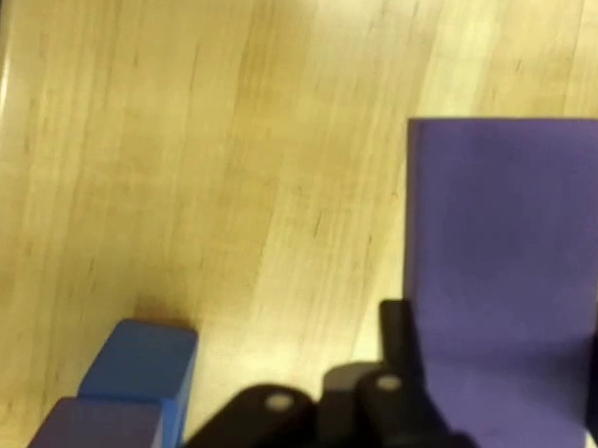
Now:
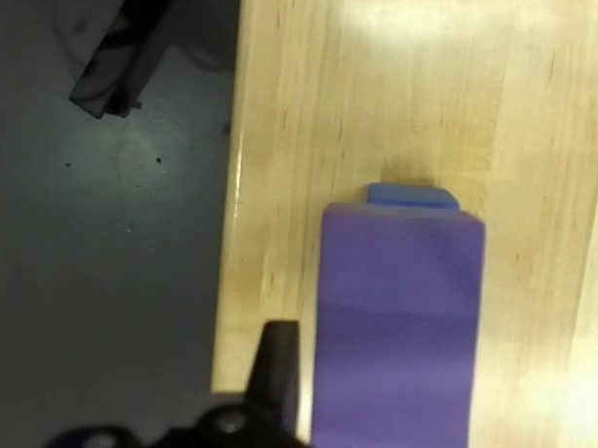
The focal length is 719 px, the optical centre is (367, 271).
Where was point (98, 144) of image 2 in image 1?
out of view
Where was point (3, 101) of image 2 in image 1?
out of view
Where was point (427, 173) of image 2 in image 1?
[183, 313]
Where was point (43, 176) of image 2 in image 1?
out of view
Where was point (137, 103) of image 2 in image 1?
out of view
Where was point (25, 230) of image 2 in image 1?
out of view
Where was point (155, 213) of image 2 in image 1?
out of view
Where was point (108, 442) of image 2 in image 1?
on the gripper
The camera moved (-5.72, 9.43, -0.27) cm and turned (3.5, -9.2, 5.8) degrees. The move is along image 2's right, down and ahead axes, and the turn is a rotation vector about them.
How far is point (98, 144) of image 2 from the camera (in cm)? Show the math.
Match in image 1: out of view, so can't triangulate
Estimated depth ≈ 132.7 cm
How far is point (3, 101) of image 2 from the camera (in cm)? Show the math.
Match in image 1: out of view, so can't triangulate
Estimated depth ≈ 131.1 cm
